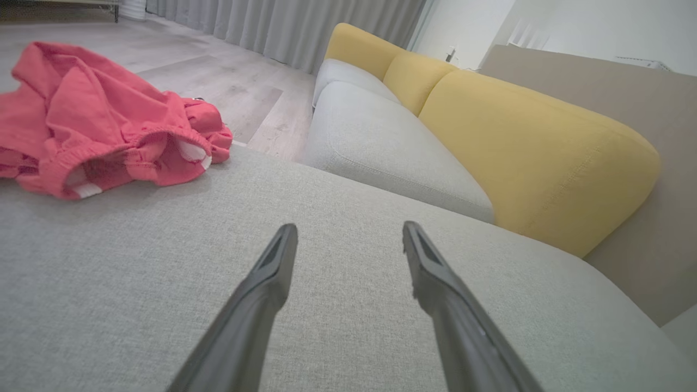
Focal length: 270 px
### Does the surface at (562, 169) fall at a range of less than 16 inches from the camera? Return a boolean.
false

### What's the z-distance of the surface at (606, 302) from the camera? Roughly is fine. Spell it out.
eighteen inches

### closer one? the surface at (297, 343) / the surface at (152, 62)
the surface at (297, 343)

